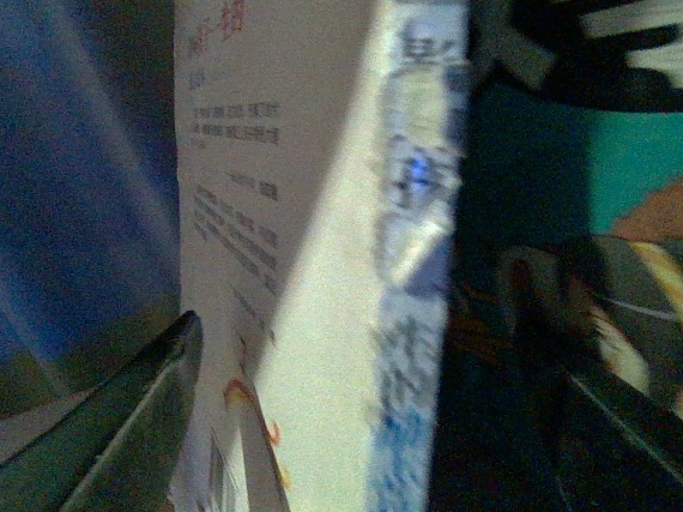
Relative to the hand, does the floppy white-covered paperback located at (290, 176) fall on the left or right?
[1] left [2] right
[1]
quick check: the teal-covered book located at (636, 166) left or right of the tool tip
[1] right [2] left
[1]
